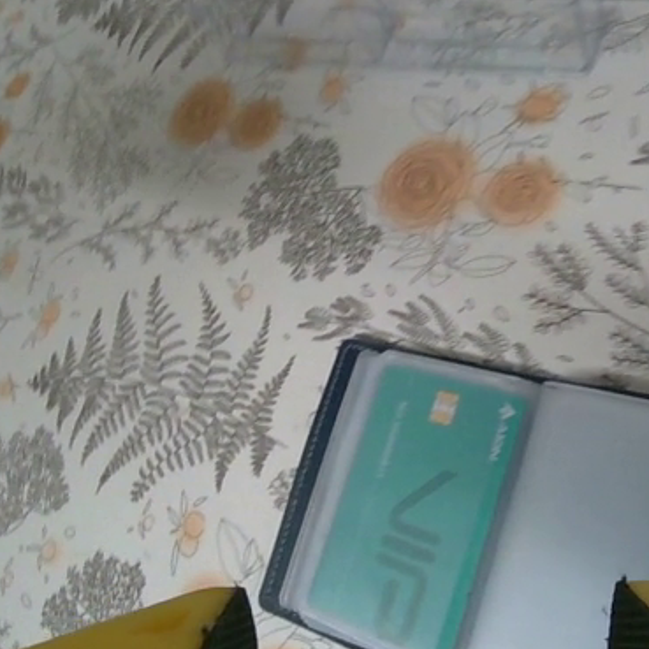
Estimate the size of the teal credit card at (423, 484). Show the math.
Actual span: about 8.6 cm
Endpoints: (377, 637), (455, 380)
Span in the image = sqrt((455 - 377)^2 + (637 - 380)^2) = 269 px
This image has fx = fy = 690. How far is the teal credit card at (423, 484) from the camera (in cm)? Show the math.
Distance = focal length * actual span / span in the image = 690 * 8.6 / 269 = 22.1 cm
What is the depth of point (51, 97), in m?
0.42
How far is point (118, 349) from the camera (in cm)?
32.2
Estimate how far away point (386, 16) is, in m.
0.32
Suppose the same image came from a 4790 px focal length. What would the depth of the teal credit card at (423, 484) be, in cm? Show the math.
Distance = focal length * actual span / span in the image = 4790 * 8.6 / 269 = 153.1 cm
